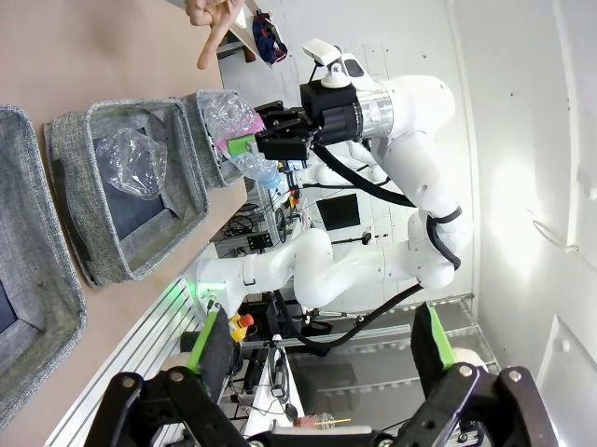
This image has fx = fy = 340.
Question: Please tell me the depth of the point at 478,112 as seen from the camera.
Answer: About 2.83 m.

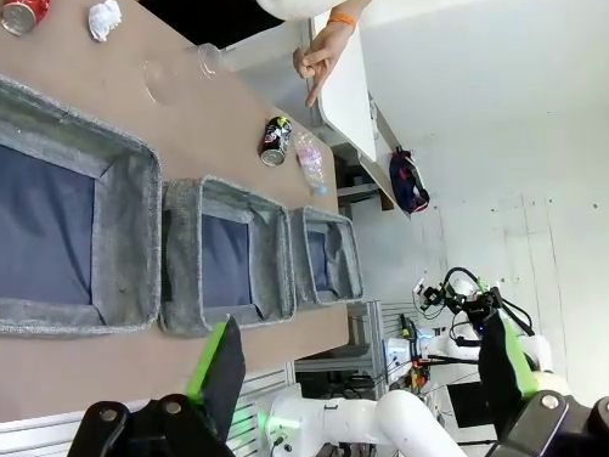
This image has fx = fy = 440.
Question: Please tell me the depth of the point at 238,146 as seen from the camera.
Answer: About 0.87 m.

